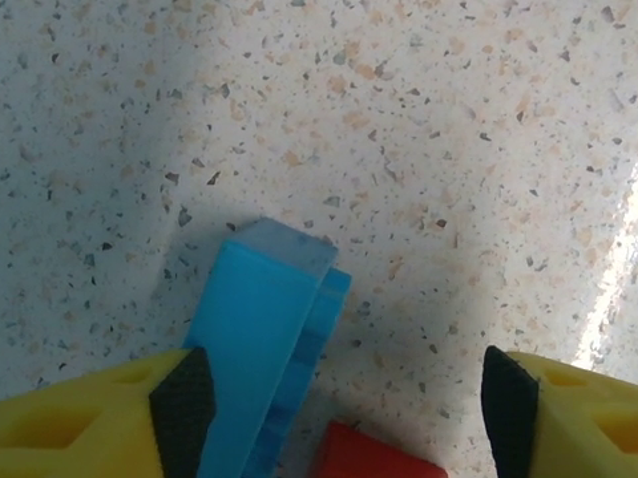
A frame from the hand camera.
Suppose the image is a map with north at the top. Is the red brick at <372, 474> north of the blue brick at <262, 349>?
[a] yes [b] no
b
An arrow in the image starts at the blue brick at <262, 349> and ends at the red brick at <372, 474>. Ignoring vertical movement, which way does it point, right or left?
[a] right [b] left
a
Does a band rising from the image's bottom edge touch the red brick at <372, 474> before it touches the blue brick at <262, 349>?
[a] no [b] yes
b
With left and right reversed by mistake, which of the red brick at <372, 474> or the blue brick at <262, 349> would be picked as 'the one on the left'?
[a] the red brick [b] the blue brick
a
